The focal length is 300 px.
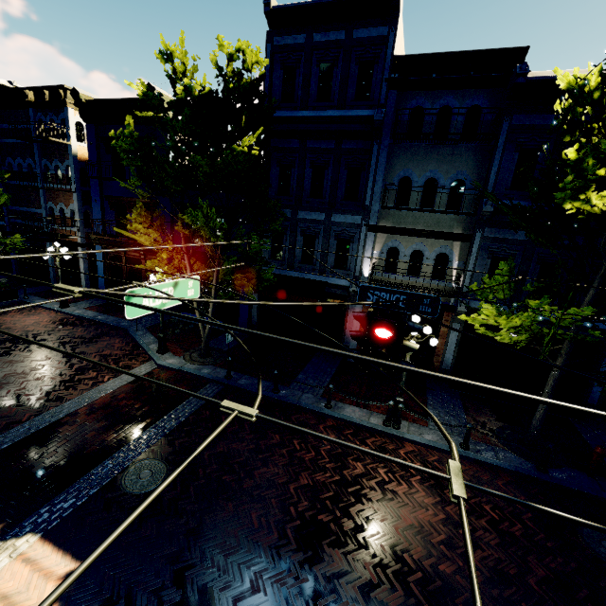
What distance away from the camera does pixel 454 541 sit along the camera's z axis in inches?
256

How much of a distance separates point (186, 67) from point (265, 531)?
42.2ft

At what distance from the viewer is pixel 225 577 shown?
546 cm

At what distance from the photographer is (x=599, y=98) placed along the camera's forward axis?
683 cm

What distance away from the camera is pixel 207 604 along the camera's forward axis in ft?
16.6

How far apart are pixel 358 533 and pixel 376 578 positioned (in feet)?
2.76

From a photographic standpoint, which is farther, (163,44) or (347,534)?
(163,44)

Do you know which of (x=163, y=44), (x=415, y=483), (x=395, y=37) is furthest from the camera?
(x=395, y=37)

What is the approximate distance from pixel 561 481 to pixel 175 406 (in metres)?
11.4

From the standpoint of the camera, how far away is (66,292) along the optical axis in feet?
7.39

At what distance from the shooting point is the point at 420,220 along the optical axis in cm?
1234

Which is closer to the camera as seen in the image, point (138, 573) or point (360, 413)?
point (138, 573)

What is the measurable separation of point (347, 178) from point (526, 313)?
8.98 meters

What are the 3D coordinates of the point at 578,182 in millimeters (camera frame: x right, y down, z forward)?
(5890, -2585, 6488)

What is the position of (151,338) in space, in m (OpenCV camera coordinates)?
(-7.22, 1.70, 14.48)

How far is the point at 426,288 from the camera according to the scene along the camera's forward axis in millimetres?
12570

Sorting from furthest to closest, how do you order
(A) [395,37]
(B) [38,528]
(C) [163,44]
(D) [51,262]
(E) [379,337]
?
(D) [51,262] → (A) [395,37] → (C) [163,44] → (B) [38,528] → (E) [379,337]

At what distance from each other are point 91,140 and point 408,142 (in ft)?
54.6

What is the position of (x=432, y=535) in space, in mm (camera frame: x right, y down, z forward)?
(2806, 5047, 6578)

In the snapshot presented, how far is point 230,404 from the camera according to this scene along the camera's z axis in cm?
198

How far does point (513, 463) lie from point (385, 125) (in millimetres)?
12334

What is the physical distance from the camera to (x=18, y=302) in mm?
17672

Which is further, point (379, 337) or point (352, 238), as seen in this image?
point (352, 238)
